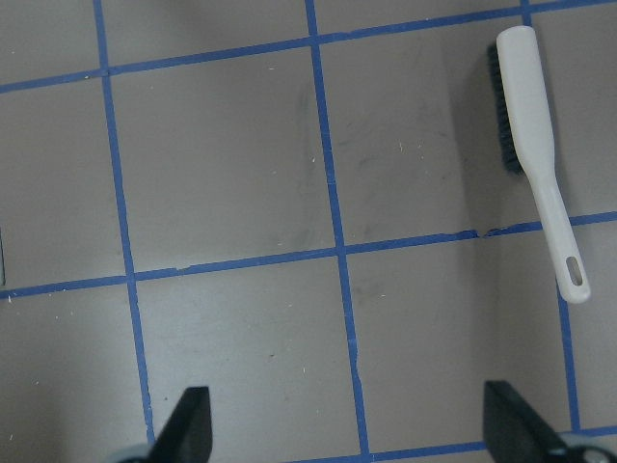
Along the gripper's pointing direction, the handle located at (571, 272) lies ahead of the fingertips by 10.1 inches.
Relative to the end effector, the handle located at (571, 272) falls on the right.
